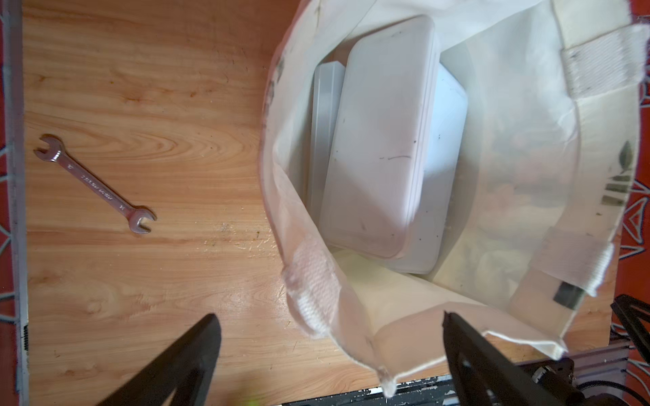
3D distance between the pencil case located at (380, 141) and point (103, 310): 15.6 inches
farther one between the pale blue box located at (449, 141) and point (236, 14): point (236, 14)
the wrench located at (95, 182) distance from viewpoint: 11.1 inches
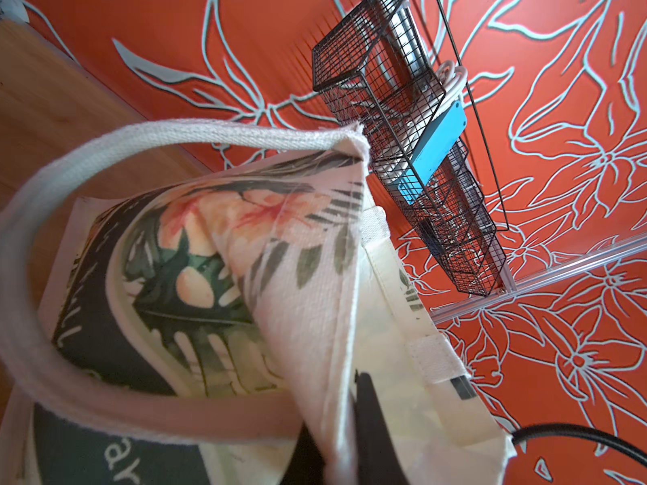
3D distance between point (301, 285) and point (230, 119): 17.8 inches
farther one between point (580, 373) and point (301, 285): point (580, 373)
point (567, 285) distance from viewpoint: 32.1 inches
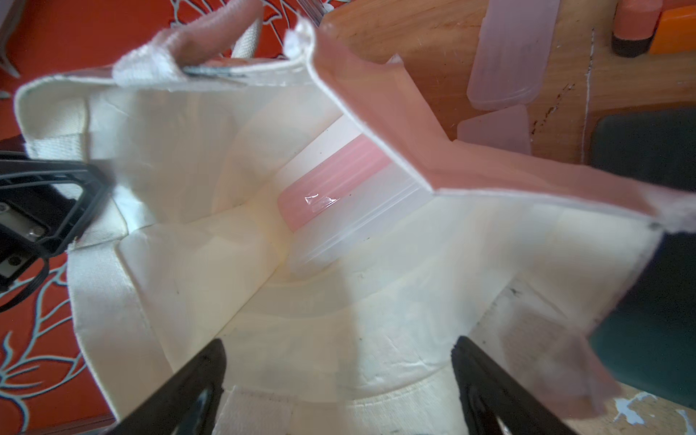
3D distance between point (496, 356) and point (463, 31): 16.2 inches
farther one between point (496, 356) and point (94, 134): point (94, 134)
point (61, 371) distance from viewpoint: 18.1 inches
